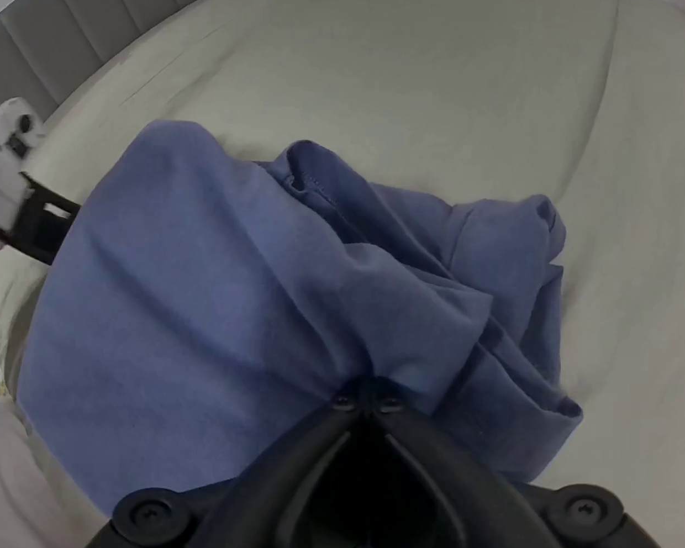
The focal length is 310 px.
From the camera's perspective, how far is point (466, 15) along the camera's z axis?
0.730 feet

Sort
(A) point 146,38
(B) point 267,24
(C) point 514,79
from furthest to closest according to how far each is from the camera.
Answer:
1. (A) point 146,38
2. (B) point 267,24
3. (C) point 514,79

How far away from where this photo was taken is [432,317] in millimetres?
95

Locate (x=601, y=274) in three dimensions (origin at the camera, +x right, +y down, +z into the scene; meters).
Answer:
(0.108, 0.002, 0.102)

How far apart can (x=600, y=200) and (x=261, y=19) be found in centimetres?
44.4

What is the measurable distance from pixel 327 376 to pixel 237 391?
0.04m

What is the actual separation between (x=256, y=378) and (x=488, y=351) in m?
0.08

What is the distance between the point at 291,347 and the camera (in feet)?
0.36

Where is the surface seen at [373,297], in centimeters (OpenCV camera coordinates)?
(1.0, 0.7, 9.7)

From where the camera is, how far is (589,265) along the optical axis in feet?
0.35

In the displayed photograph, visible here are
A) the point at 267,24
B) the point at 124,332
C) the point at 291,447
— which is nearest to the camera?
the point at 291,447

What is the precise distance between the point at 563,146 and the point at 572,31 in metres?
0.21

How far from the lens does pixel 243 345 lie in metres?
0.12

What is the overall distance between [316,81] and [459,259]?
6.96 inches

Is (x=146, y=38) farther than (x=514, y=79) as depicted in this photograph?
Yes

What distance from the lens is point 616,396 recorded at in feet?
0.27

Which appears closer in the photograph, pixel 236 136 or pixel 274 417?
pixel 274 417

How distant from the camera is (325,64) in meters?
0.21

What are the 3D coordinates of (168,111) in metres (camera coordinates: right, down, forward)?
(-0.170, -0.151, 0.246)

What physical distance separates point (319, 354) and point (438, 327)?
0.04m

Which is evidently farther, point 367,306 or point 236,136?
point 236,136

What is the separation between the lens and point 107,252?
0.13 m

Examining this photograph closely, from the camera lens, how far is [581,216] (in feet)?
0.38
